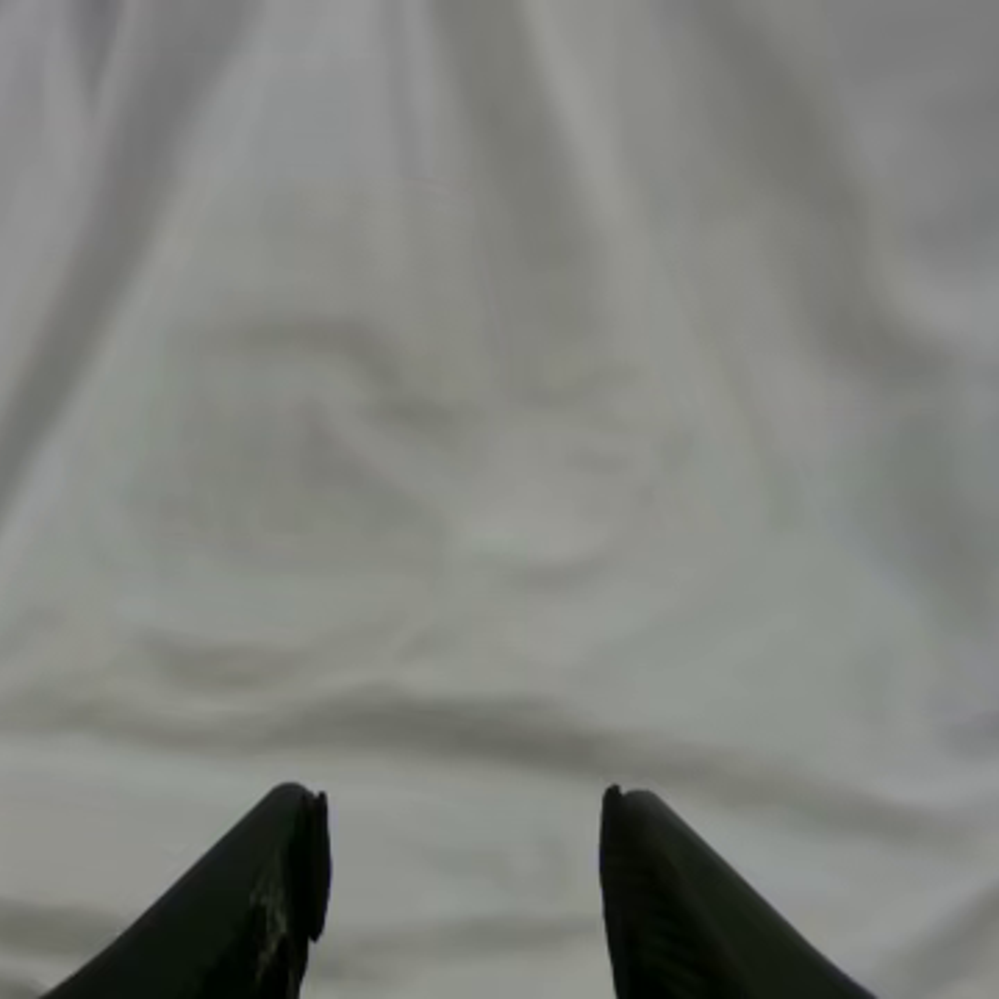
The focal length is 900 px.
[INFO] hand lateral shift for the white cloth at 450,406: 0.003 m to the left
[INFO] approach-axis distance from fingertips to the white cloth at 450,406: 0.093 m
